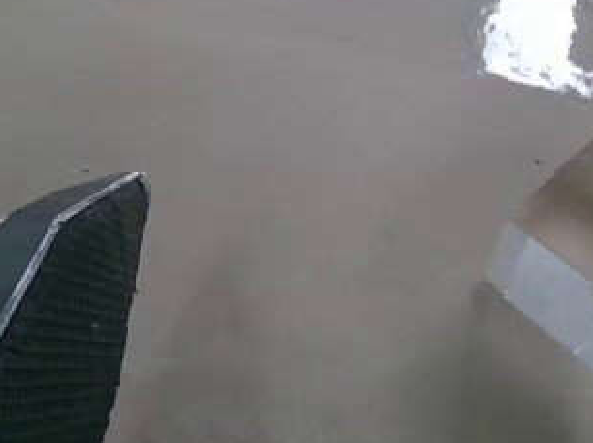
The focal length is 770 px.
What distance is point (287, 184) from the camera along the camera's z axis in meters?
0.148

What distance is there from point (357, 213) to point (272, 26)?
0.202 ft

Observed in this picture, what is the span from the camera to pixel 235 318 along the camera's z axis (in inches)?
5.11

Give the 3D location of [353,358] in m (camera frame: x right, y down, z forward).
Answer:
(0.009, 0.022, 0.127)

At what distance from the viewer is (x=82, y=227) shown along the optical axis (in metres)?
0.081

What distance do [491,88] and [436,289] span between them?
5.8 cm

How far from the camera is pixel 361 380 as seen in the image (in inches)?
4.93

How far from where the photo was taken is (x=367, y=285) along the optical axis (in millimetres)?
136

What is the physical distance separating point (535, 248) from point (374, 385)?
34mm

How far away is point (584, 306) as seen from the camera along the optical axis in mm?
117

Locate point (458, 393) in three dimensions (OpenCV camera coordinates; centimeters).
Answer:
(2.6, 2.7, 12.4)

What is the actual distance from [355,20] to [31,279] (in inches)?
5.26

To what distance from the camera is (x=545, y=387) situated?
12.6cm

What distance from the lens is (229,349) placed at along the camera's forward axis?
12.6 cm

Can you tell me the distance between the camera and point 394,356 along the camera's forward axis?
5.03 inches

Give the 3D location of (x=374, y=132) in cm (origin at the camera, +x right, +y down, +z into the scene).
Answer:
(1.7, -1.9, 16.0)

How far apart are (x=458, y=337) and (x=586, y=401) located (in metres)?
0.022

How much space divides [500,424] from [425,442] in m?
0.012
